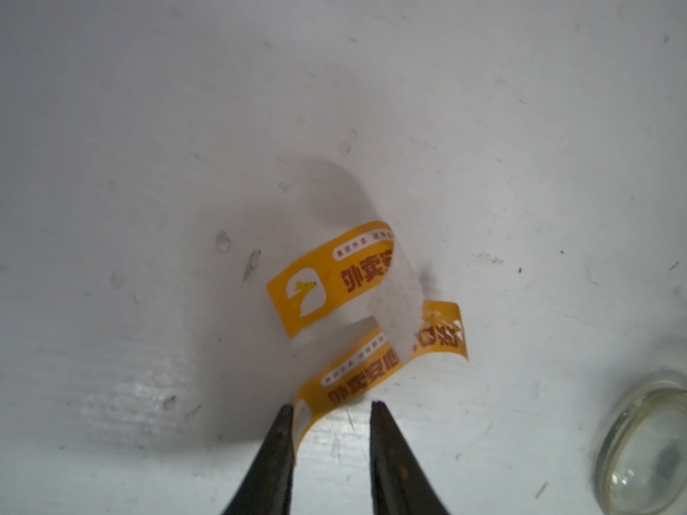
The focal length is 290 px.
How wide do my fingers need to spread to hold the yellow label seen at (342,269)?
20 mm

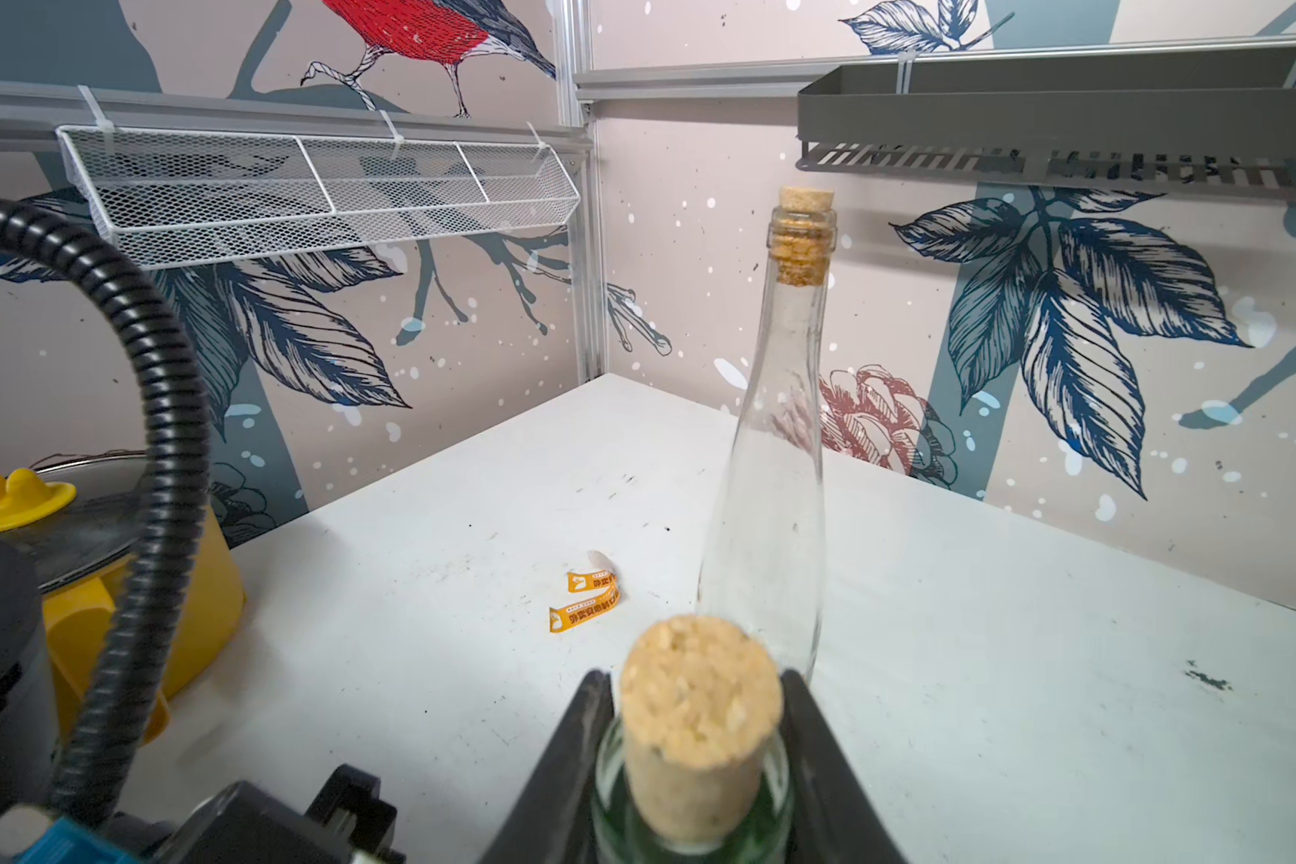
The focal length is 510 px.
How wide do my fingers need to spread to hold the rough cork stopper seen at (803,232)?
26 mm

